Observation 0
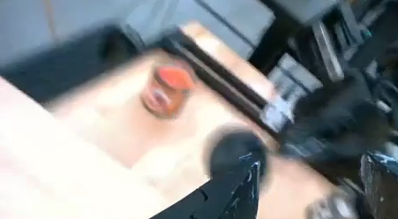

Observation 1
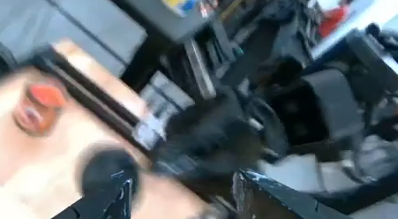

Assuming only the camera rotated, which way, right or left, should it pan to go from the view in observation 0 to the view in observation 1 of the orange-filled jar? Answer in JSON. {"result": "right"}
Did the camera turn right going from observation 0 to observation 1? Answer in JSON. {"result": "yes"}
